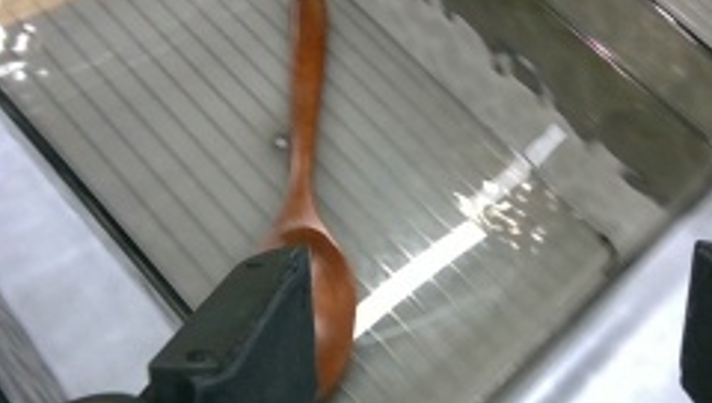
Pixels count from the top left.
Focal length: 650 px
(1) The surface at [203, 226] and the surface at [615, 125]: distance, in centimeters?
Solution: 18.4
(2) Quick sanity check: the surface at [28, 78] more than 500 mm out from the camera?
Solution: Nope
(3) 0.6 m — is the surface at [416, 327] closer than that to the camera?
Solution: Yep
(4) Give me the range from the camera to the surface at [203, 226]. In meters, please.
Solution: 0.248
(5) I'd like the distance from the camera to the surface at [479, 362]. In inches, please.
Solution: 9.0
